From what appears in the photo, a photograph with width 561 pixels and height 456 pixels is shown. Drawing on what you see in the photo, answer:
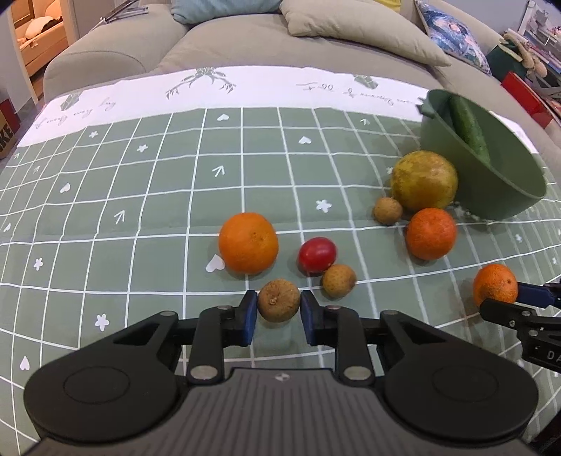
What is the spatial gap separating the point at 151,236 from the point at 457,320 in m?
0.286

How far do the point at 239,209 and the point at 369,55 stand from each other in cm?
54.7

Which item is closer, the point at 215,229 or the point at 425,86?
the point at 215,229

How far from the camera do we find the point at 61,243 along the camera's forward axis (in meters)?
0.192

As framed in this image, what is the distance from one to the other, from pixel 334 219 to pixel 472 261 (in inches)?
6.36

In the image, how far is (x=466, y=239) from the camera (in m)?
0.238

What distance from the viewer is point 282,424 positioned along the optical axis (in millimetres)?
44

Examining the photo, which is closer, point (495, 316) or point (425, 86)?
point (495, 316)

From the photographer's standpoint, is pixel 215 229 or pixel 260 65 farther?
pixel 260 65

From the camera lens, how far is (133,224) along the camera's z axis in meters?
0.212

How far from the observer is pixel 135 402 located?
0.143 feet

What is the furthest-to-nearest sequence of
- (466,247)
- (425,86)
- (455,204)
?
(425,86) → (455,204) → (466,247)

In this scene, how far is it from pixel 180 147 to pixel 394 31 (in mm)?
628

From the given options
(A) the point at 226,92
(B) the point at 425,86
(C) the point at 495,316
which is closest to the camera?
(C) the point at 495,316

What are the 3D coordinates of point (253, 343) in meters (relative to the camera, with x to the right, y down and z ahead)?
(-0.020, 0.077, 0.173)

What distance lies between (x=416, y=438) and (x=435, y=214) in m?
0.204

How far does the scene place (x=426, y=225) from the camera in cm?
20.0

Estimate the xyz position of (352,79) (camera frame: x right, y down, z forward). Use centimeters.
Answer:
(13.1, -28.8, 41.0)

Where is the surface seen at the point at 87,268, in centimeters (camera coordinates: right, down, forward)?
(-17.4, 3.0, 18.4)

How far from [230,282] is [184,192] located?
0.103 m

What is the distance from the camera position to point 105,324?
0.163 m

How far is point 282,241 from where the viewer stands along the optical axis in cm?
21.7

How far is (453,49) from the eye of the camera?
2.170ft
